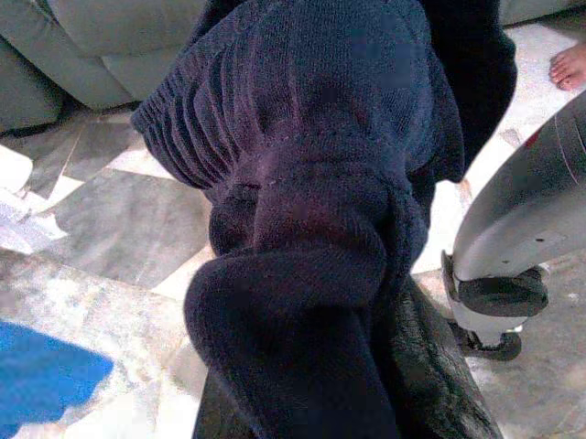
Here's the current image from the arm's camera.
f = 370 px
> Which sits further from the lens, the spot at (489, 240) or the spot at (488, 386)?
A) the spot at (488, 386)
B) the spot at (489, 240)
A
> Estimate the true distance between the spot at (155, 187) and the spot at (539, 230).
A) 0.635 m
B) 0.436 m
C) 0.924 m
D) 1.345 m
C
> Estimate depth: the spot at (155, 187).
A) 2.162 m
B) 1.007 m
B
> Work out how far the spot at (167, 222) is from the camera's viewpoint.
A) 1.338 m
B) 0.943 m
B
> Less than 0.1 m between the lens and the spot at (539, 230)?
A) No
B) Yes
A
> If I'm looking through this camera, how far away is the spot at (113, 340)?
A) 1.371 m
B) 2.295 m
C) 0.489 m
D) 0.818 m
D
